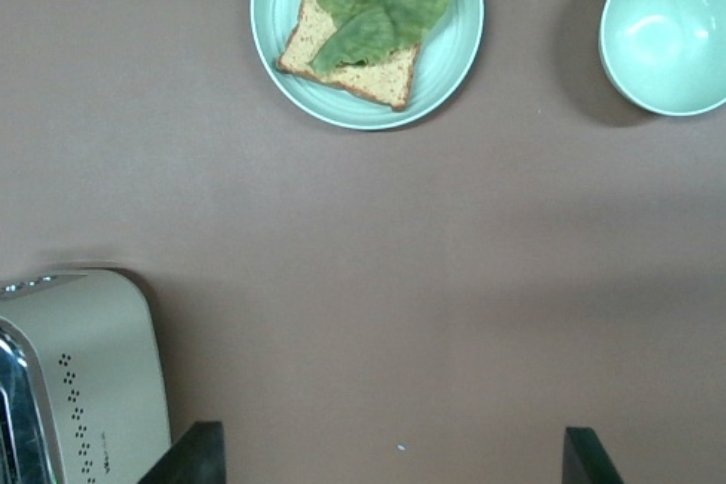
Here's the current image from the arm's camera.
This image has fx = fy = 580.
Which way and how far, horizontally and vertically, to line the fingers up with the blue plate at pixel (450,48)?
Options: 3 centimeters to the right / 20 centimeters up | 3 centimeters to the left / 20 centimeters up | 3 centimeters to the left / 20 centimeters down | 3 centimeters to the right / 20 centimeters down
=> 3 centimeters to the right / 20 centimeters up
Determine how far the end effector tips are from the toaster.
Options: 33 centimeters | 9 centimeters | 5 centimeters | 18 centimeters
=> 33 centimeters
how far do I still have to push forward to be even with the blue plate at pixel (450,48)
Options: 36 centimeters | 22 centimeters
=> 36 centimeters
